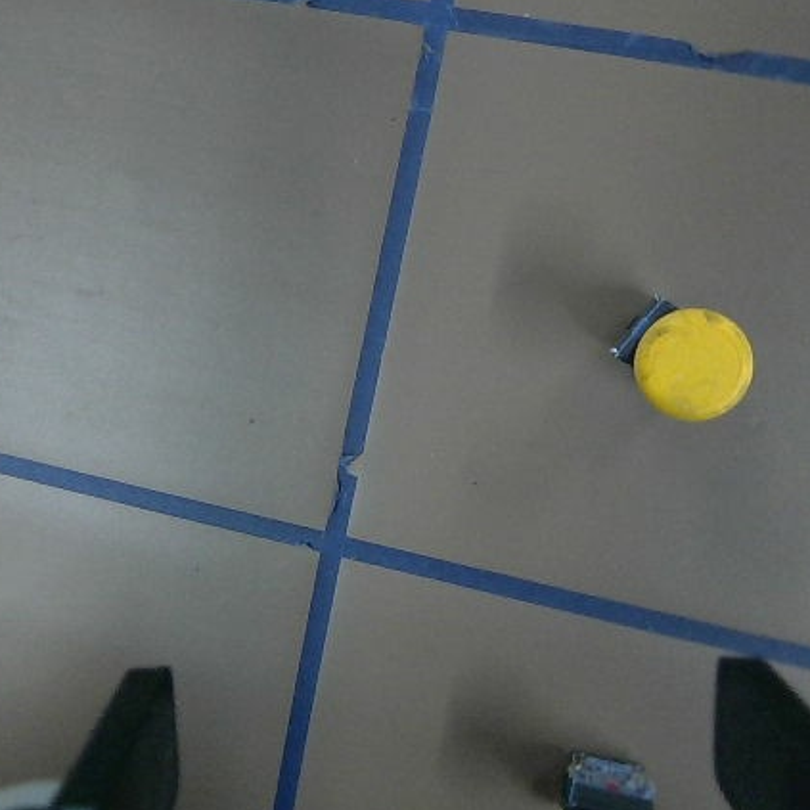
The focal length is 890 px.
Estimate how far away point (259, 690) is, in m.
0.433
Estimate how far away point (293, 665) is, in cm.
42.8
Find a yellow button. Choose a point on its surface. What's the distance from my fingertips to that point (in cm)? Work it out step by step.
Where the fingertips would meet: at (439, 684), depth: about 16.0 cm
Yellow button: at (696, 357), depth: about 30.5 cm
Forward = object depth - fingertip depth = 30.5 - 16.0 = 14.5 cm
Right of the fingertips: about 9.9 cm
Down from the fingertips: about -6.0 cm
Distance = sqrt(forward^2 + right^2 + down^2) = sqrt(14.5^2 + 9.9^2 + (-6.0)^2) = 18.6 cm
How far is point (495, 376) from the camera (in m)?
0.396
